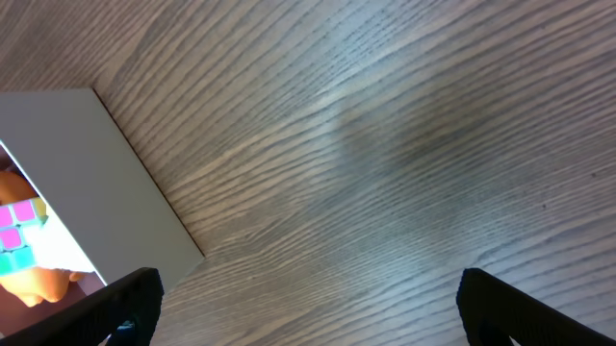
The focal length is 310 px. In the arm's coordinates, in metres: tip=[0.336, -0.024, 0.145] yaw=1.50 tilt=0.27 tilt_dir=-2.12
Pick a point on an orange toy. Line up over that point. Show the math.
Orange toy: pixel (37, 284)
Spot straight below the gripper: (355, 158)
Gap right in the image ~ -0.284 m
Gap up in the image ~ -0.125 m
Image right, in the arm's axes = (cos(yaw), sin(yaw)) = (cos(1.50), sin(1.50)) = (0.071, 0.997)
Image up, in the arm's axes = (-sin(yaw), cos(yaw)) = (-0.997, 0.071)
Move = gap right * image right + gap up * image up = -0.284 * (0.071, 0.997) + (-0.125) * (-0.997, 0.071) = (0.104, -0.292) m
Target = tip + move = (0.336, -0.024) + (0.104, -0.292) = (0.440, -0.316) m
Distance to move = sqrt(0.104**2 + (-0.292)**2) = 0.310 m
Already lined up (within 0.02 m)? 0.310 >= 0.02, so no
